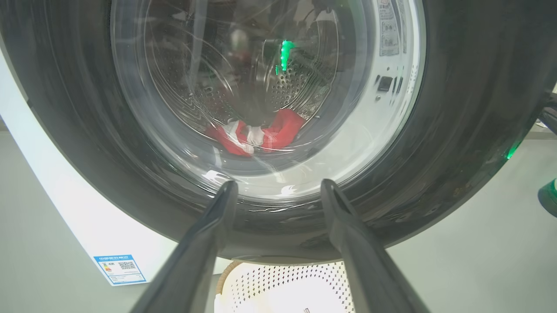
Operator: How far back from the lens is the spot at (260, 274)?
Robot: 17.4in
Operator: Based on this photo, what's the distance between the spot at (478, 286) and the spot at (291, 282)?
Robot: 21.8in
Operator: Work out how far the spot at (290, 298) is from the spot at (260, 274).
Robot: 4.5in
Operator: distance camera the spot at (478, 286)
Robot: 22.6in
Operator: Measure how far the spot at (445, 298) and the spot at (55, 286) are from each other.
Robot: 36.9in
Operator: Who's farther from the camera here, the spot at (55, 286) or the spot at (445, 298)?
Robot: the spot at (445, 298)
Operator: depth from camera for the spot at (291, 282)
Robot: 19.3in
